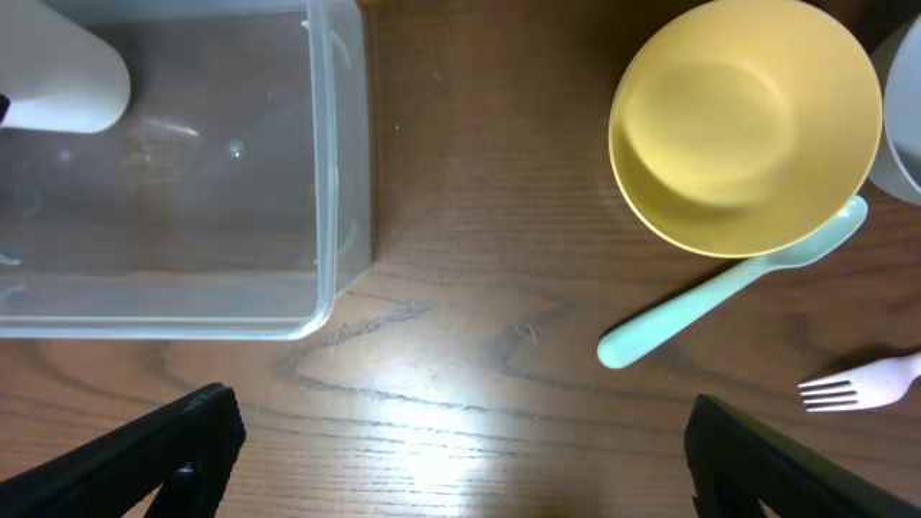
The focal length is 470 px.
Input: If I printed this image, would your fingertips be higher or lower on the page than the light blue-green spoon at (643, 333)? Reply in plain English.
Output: The fingertips are lower in the image.
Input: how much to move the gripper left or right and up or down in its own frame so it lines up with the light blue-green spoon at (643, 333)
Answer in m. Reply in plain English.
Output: It's 0.108m to the right and 0.082m down in the gripper's frame.
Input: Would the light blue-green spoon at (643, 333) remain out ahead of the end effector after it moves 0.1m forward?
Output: Yes.
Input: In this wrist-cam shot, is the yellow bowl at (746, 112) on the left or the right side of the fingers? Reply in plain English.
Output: The yellow bowl? right.
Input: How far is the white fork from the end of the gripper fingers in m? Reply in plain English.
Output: I estimate 0.284m.
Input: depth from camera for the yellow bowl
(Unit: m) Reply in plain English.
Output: It's 0.253m away.
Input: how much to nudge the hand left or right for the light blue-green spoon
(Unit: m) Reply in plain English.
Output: For the light blue-green spoon: 0.108m to the right.
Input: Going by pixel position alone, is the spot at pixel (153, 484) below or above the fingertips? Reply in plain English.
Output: The spot at pixel (153, 484) appears below the fingertips in the picture.
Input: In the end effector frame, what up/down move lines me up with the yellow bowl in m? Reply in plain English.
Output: That's 0.038m up, gripper frame.
